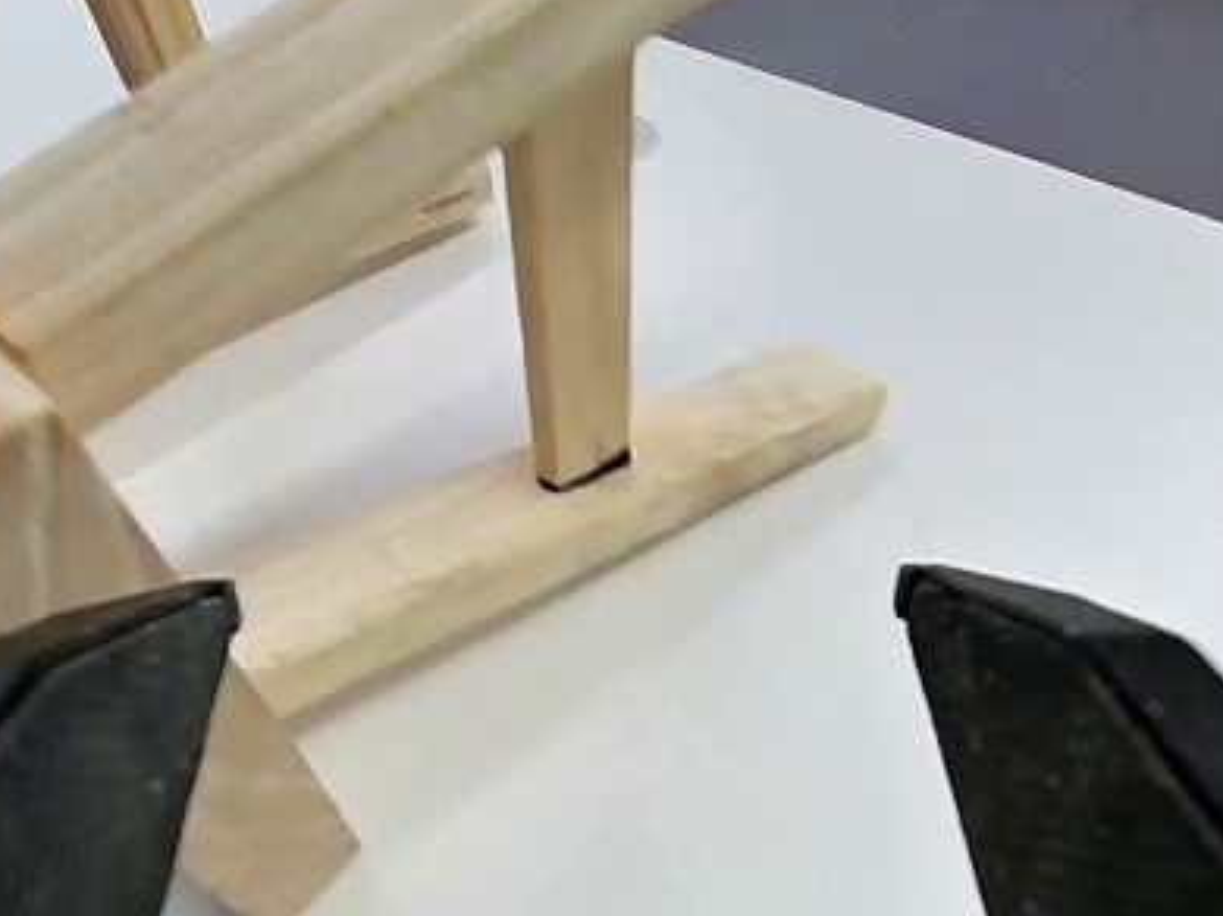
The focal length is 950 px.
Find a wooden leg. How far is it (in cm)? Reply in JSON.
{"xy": [572, 164], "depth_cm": 17.5}
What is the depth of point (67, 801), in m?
0.070
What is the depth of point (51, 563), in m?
0.105
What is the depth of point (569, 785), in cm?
19.4
